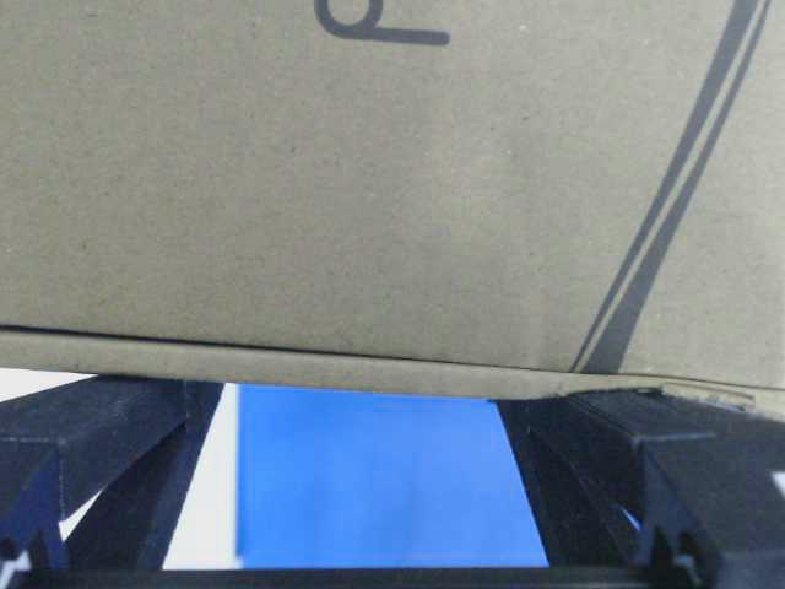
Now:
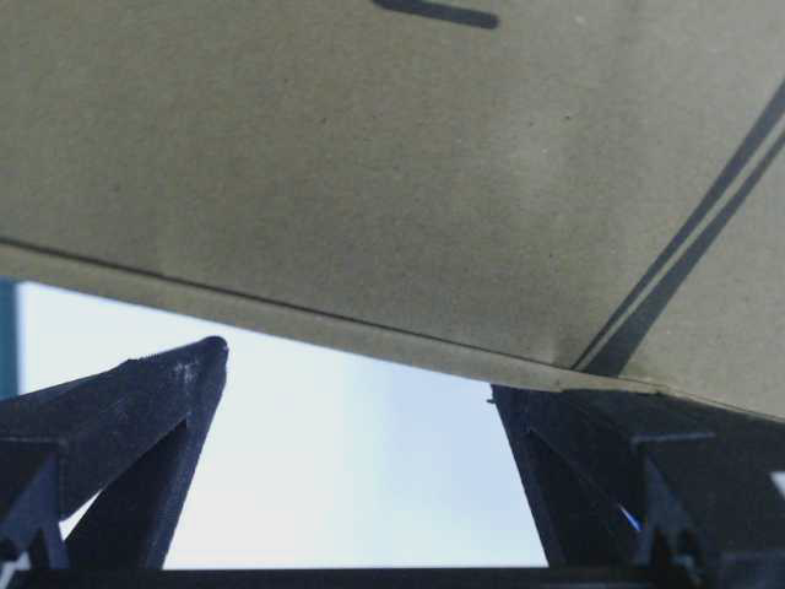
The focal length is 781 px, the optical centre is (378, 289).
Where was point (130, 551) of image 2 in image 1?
on the gripper
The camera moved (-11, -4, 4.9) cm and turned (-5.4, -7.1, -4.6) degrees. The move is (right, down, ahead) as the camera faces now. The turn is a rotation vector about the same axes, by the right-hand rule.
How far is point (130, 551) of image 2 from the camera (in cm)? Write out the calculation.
Same point in image 1: it moves with the camera, so can't triangulate
Depth by eye ~ 11.4 cm
